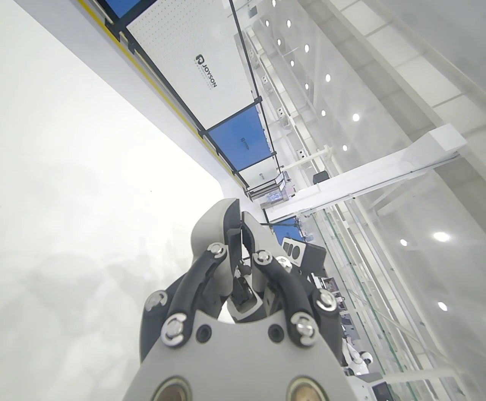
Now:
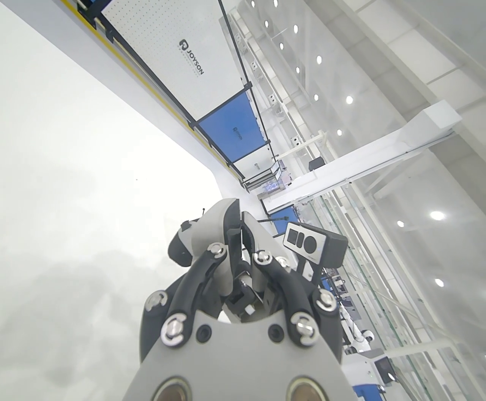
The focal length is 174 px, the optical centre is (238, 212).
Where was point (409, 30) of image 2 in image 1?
[418, 54]
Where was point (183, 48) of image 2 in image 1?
[199, 62]
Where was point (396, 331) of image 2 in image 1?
[396, 354]
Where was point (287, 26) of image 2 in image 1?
[299, 45]
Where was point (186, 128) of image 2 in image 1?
[196, 136]
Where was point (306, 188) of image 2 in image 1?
[309, 201]
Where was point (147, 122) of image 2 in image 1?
[162, 135]
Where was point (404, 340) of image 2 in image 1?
[404, 365]
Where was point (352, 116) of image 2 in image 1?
[358, 133]
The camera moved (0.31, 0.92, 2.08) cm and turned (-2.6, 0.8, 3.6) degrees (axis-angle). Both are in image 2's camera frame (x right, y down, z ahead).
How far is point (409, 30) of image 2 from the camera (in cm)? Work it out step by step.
In image 1: (418, 54)
Lens distortion: too large to triangulate
Depth ≈ 214.8 cm
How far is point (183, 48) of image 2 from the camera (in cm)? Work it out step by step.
In image 1: (199, 62)
Lens distortion: too large to triangulate
Depth ≈ 158.7 cm
